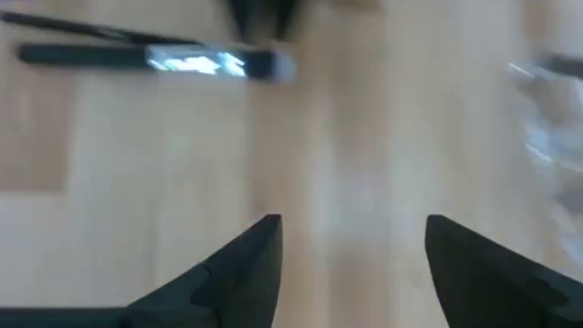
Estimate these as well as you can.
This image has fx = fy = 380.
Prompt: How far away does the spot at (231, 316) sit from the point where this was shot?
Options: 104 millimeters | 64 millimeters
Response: 64 millimeters

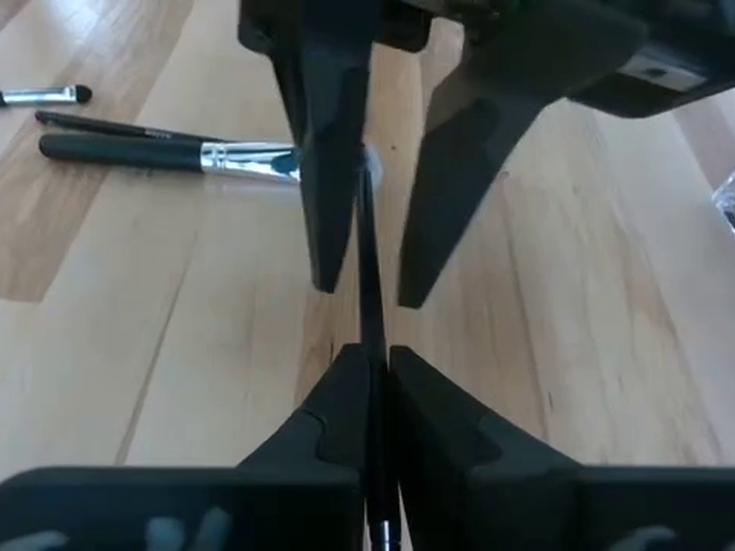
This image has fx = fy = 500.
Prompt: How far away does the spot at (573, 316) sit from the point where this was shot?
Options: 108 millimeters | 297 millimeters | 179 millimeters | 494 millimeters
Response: 179 millimeters

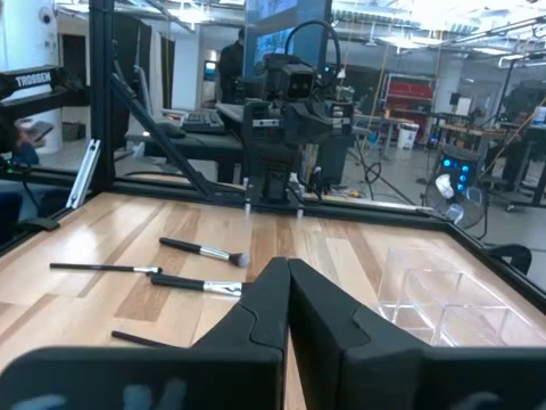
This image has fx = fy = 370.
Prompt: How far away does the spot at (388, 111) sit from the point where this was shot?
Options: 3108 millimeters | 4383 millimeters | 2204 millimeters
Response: 4383 millimeters

